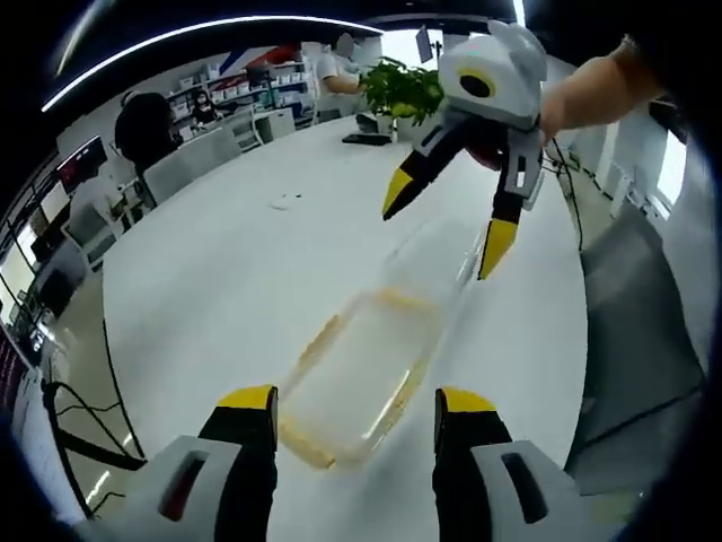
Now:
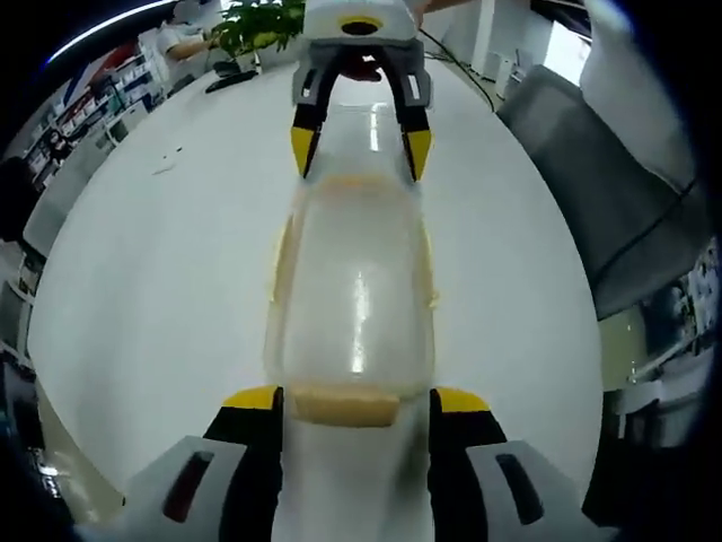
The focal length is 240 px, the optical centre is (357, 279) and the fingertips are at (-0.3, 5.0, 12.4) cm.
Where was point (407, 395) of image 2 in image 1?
[348, 458]
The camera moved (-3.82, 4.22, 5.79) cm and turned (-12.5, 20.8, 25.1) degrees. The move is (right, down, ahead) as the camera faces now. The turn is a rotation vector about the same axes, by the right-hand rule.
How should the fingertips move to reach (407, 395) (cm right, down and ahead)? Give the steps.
Match in image 1: (348, 458)
Lens distortion: too large to triangulate
Depth: about 13.9 cm
Right of the camera: about 3.2 cm
Down from the camera: about 7.4 cm
From the fingertips = (right, down, depth) - fingertips = (3.2, 7.4, 13.9) - (-0.3, 5.0, 12.4) = (3.5, 2.4, 1.5) cm
Would the fingertips close on that exact spot? no
